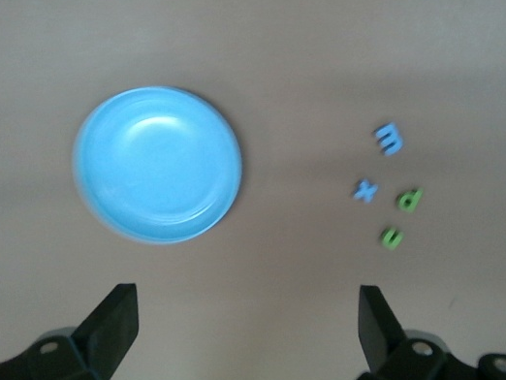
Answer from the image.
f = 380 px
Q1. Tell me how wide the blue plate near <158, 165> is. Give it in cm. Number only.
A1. 20.1

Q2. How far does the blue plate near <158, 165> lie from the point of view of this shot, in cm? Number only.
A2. 48.3

